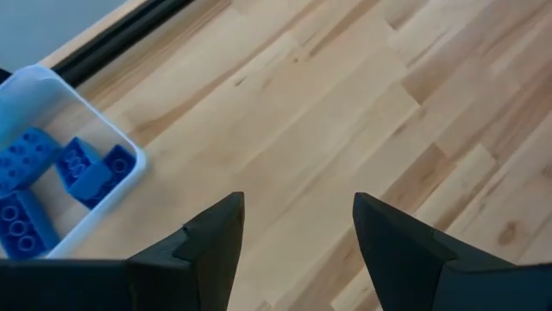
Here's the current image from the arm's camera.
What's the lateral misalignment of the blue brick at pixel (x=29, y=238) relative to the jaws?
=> 0.243 metres to the left
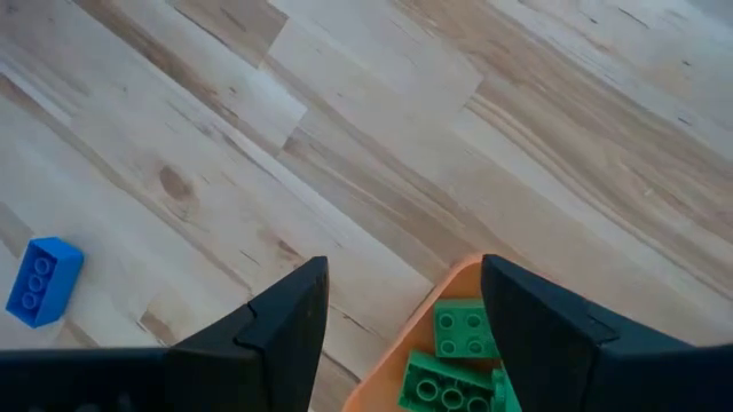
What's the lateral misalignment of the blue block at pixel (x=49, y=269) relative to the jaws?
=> 0.264 metres to the left
